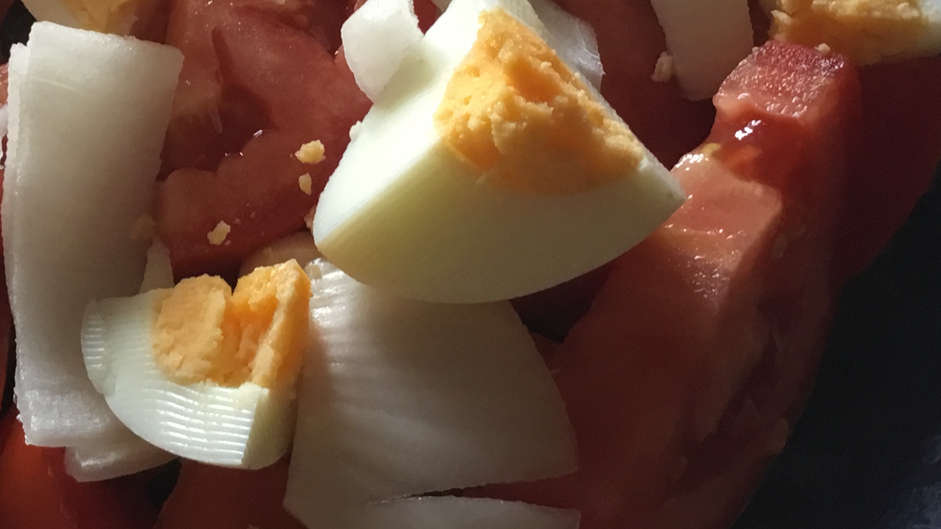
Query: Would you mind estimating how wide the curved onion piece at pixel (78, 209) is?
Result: Something like 1.7 cm.
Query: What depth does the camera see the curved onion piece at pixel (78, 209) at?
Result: Roughly 22.4 cm.
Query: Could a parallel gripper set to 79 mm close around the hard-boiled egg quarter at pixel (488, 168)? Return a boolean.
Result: true
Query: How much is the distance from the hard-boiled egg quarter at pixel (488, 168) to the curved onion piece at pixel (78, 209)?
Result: Somewhere around 5.3 cm.
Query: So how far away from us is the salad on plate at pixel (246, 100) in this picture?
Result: Its depth is about 22.9 cm.
